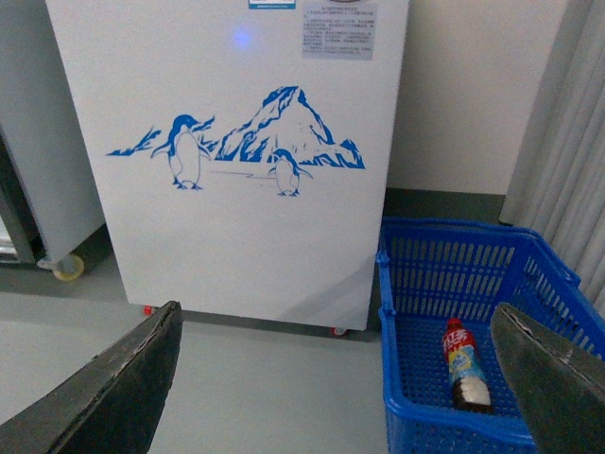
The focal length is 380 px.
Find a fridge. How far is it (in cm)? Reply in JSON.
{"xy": [232, 161], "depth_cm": 63.1}
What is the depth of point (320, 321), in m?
0.781
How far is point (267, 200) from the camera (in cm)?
66.0
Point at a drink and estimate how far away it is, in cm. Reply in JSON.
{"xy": [465, 367], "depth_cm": 67.0}
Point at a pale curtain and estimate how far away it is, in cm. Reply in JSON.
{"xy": [558, 124], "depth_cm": 90.2}
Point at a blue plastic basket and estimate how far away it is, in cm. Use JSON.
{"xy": [416, 420], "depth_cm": 45.6}
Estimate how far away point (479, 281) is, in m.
0.822
